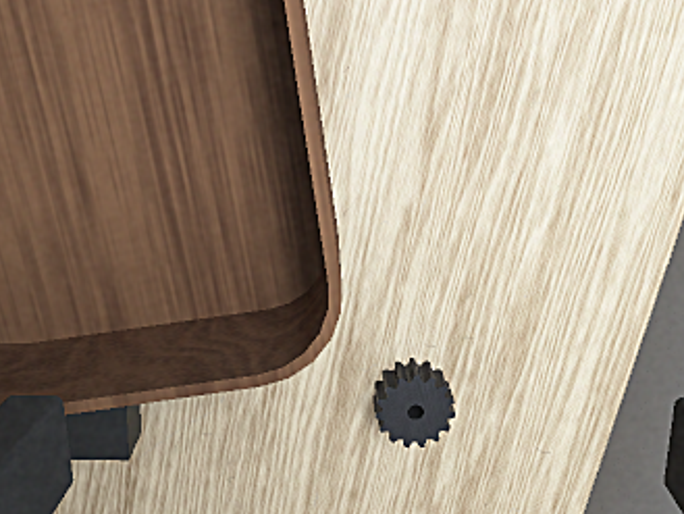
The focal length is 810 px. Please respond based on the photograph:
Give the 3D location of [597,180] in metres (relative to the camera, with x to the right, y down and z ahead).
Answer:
(0.118, -0.035, 0.370)

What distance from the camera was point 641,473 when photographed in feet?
1.721

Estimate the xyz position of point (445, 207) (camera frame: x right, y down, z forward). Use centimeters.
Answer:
(4.8, -2.3, 37.2)

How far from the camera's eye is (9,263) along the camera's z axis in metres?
0.372

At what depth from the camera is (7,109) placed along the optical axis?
1.159 feet

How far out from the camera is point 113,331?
38.1cm

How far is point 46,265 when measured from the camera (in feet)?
1.222

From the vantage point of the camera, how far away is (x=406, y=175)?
368mm

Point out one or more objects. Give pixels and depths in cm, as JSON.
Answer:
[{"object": "bin", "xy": [75, 150], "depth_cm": 35.9}, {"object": "block", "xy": [104, 433], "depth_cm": 37.0}, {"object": "gear", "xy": [412, 402], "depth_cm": 37.6}]

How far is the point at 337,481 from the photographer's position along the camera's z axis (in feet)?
1.345

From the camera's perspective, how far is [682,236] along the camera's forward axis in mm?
534
